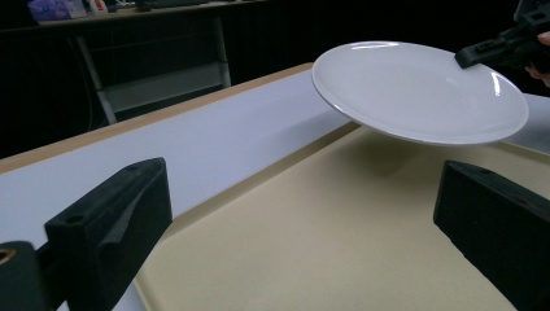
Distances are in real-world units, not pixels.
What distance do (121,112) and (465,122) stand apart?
1.792 metres

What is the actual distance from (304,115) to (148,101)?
1570mm

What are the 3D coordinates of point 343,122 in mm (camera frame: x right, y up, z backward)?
(101, 50, -420)

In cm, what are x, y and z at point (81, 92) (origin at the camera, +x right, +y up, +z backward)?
(-104.7, 34.1, -150.6)

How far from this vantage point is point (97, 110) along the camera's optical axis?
1587mm

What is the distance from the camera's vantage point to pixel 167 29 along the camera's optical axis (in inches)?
66.07

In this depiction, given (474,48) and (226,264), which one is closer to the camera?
(226,264)

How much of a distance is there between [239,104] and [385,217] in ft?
1.086

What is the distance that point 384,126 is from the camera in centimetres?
23.9

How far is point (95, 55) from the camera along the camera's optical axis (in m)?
1.489

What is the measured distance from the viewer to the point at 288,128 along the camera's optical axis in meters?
0.411

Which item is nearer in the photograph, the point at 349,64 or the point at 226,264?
the point at 226,264

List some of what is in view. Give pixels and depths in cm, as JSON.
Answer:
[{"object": "plate", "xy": [417, 91], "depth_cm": 30.9}, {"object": "tray", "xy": [337, 233], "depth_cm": 23.8}]

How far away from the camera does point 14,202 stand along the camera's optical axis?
0.292 m

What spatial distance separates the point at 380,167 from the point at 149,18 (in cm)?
116.3

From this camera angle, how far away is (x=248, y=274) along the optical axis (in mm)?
210

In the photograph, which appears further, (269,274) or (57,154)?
(57,154)

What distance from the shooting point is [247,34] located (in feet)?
6.210
